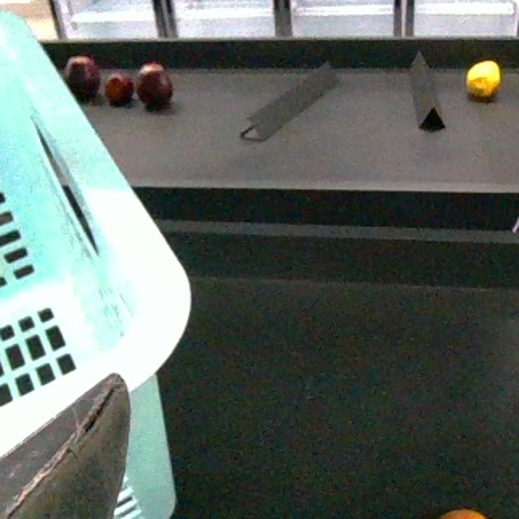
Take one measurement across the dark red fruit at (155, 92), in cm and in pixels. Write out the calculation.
True size ~ 9.7 cm
Edges: (155, 63), (155, 110)
Size in pixels = 110 - 63 = 47 px
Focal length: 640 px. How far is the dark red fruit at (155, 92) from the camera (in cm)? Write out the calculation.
Distance from the camera = focal length * true size / size in pixels = 640 * 9.7 / 47 = 132.1 cm
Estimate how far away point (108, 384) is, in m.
0.093
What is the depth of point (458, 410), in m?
0.639
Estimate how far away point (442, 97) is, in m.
1.329
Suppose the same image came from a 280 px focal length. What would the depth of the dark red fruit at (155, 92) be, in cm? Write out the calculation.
Distance from the camera = focal length * true size / size in pixels = 280 * 9.7 / 47 = 57.8 cm
